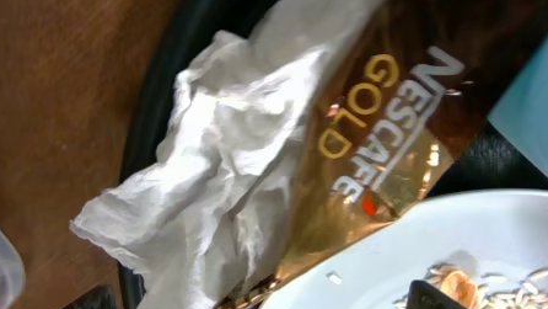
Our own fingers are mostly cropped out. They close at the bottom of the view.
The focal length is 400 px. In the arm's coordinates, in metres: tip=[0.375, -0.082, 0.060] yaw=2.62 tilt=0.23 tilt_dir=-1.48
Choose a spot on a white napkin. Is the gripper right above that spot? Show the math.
White napkin: pixel (188, 223)
Spot straight below the gripper: (272, 257)
Offset right in the image ≈ -0.028 m
Offset up in the image ≈ 0.005 m
Image right, in the arm's axes = (cos(yaw), sin(yaw)) = (cos(2.62), sin(2.62)) = (-0.867, 0.498)
Image up, in the arm's axes = (-sin(yaw), cos(yaw)) = (-0.498, -0.867)
Move = offset right × image right + offset up × image up = -0.028 × (-0.867, 0.498) + 0.005 × (-0.498, -0.867) = (0.022, -0.018) m
New position = tip + move = (0.375, -0.082) + (0.022, -0.018) = (0.397, -0.100) m
Length of the move = √(0.022² + (-0.018)²) = 0.028 m
Lined up (within 0.02 m)? 0.028 ≥ 0.02, so no
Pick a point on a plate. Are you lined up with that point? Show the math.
Plate: pixel (508, 233)
Spot straight below the gripper: (272, 257)
Offset right in the image ≈ 0.084 m
Offset up in the image ≈ -0.005 m, after correcting for the viewing angle (in raw pixels, the point is above the landing spot)
Image right, in the arm's axes = (cos(yaw), sin(yaw)) = (cos(2.62), sin(2.62)) = (-0.867, 0.498)
Image up, in the arm's axes = (-sin(yaw), cos(yaw)) = (-0.498, -0.867)
Move = offset right × image right + offset up × image up = 0.084 × (-0.867, 0.498) + (-0.005) × (-0.498, -0.867) = (-0.070, 0.046) m
New position = tip + move = (0.375, -0.082) + (-0.070, 0.046) = (0.305, -0.036) m
Length of the move = √((-0.070)² + 0.046²) = 0.084 m
Lined up (within 0.02 m)? 0.084 ≥ 0.02, so no
